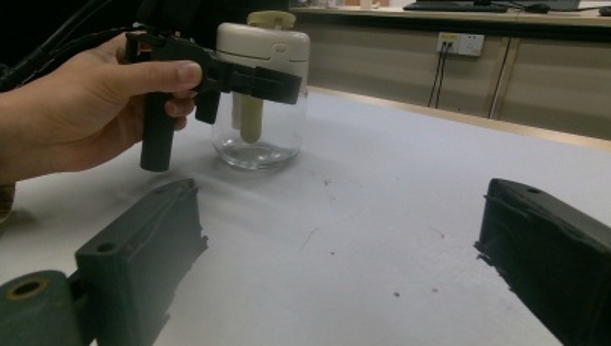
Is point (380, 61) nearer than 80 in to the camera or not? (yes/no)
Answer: Yes.
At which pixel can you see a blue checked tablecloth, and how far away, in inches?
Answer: I can't spot any blue checked tablecloth.
